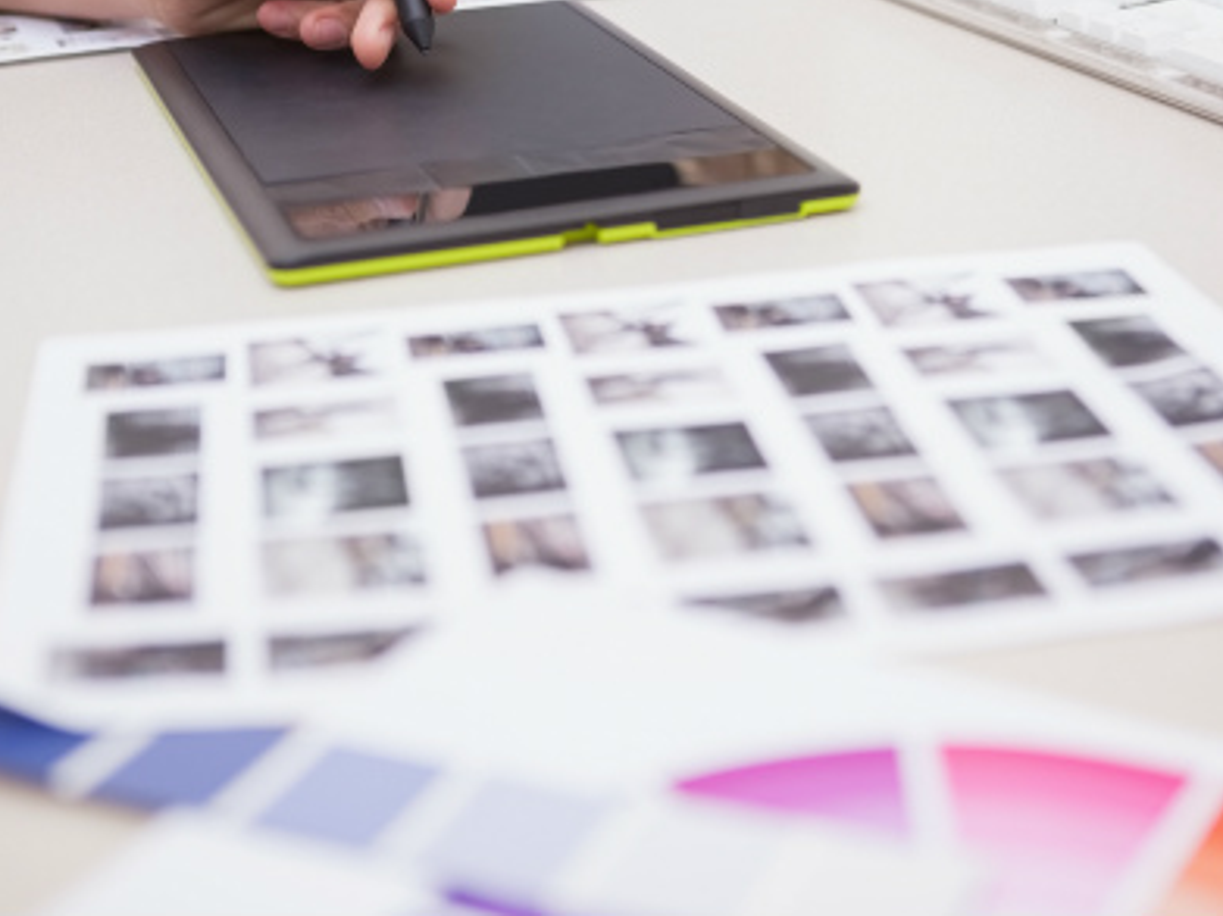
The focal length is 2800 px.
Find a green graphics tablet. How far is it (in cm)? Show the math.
Pixel: (473, 142)
Edges: (179, 129), (855, 186)
Apparent size = sqrt((855 - 179)^2 + (186 - 129)^2) = 678 px
Physical size ≈ 21.4 cm
Depth = focal length * physical size / apparent size = 2800 * 21.4 / 678 = 88.4 cm
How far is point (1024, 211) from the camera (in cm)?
84.9
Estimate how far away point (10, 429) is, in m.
0.73
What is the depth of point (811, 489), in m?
0.70
